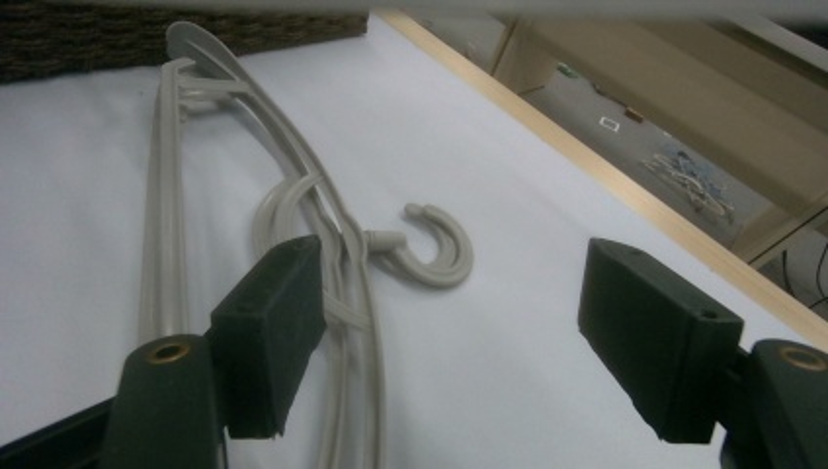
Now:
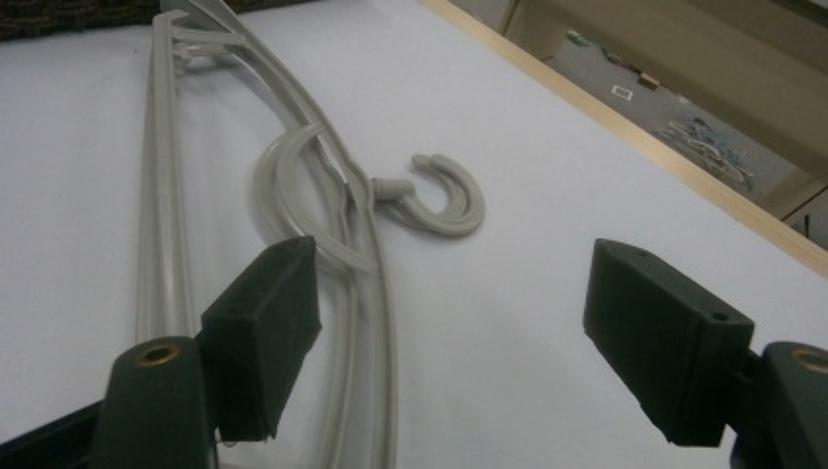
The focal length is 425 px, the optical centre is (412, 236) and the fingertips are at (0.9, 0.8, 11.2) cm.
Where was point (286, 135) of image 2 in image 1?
[284, 183]
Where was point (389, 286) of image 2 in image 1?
[380, 339]
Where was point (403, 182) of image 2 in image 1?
[395, 234]
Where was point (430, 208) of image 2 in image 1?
[421, 259]
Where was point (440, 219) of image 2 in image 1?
[430, 270]
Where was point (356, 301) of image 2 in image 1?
[347, 354]
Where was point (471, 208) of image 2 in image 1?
[460, 258]
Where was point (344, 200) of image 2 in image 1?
[339, 250]
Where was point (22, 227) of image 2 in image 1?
[24, 273]
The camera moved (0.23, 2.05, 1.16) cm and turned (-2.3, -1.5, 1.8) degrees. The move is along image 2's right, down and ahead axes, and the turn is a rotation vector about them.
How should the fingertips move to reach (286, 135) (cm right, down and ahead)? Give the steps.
Match in image 1: (284, 183)
Lens distortion: small
Without the rotation = (284, 183) rotated by (2.3, 1.5, -1.8) degrees = (294, 170)
Parallax in y = 170 - 135 = 35 px
Pixels from centre = 170 - 236 = -66 px
Depth = (focal length * move down - pixels from centre * move ahead) / parallax = (425 * 2.05 - (-66) * 1.16) / 35 = (871.25 - (-76.56)) / 35 = 947.81 / 35 = 27.1 cm
Right of the camera = (x - centre x) * depth / focal length = (286 - 412) * 27.1 / 425 = -8.0 cm
Down from the camera = (y - centre y) * depth / focal length = (135 - 236) * 27.1 / 425 = -6.4 cm
From the fingertips = (right, down, depth) - fingertips = (-8.0, -6.4, 27.1) - (0.9, 0.8, 11.2) = (-8.9, -7.2, 15.9) cm
Between the fingers? no
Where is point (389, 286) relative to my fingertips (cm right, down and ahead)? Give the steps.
Match in image 1: (380, 339)
Lens distortion: small
Without the rotation = (380, 339) rotated by (2.3, 1.5, -1.8) degrees = (394, 322)
Parallax in y = 322 - 286 = 36 px
Pixels from centre = 322 - 236 = 86 px
Depth = (focal length * move down - pixels from centre * move ahead) / parallax = (425 * 2.05 - 86 * 1.16) / 36 = (871.25 - 99.76) / 36 = 771.49 / 36 = 21.4 cm
Right of the camera = (x - centre x) * depth / focal length = (389 - 412) * 21.4 / 425 = -1.2 cm
Down from the camera = (y - centre y) * depth / focal length = (286 - 236) * 21.4 / 425 = 2.5 cm
From the fingertips = (right, down, depth) - fingertips = (-1.2, 2.5, 21.4) - (0.9, 0.8, 11.2) = (-2.1, 1.7, 10.2) cm
Between the fingers? no
